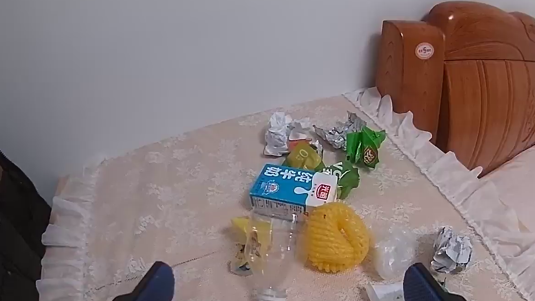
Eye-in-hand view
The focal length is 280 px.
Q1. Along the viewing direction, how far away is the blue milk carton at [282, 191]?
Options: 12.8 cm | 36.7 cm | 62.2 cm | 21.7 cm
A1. 36.7 cm

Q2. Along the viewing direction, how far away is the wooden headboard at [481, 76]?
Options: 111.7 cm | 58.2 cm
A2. 58.2 cm

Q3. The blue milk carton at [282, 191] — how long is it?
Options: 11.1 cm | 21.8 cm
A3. 11.1 cm

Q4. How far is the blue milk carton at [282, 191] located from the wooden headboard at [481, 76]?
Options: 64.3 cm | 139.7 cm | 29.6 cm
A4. 64.3 cm

